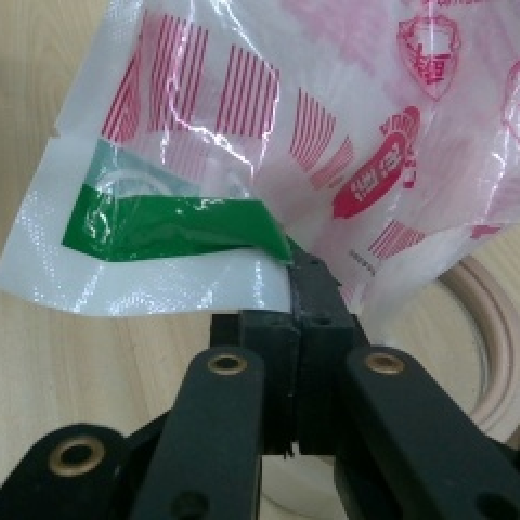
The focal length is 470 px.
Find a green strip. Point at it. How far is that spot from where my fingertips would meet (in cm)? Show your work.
Where the fingertips would meet: at (274, 287), depth ≈ 11.2 cm
Green strip: at (144, 226), depth ≈ 9.7 cm
Forward = object depth - fingertip depth = 9.7 - 11.2 = -1.5 cm
Right of the fingertips ≈ -2.8 cm
Down from the fingertips ≈ -1.3 cm
Straight-line distance = √(forward² + right² + down²) = √((-1.5)² + (-2.8)² + (-1.3)²) = 3.4 cm
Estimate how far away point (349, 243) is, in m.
0.14
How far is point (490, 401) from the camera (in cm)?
12.3
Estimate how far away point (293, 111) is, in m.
0.11
